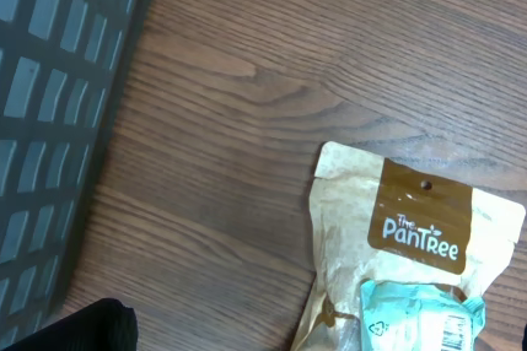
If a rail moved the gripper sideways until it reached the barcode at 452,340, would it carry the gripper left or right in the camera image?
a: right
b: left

a: right

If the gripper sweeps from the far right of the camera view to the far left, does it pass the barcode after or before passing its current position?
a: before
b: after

a: before

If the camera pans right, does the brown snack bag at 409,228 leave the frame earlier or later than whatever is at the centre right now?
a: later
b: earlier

a: later

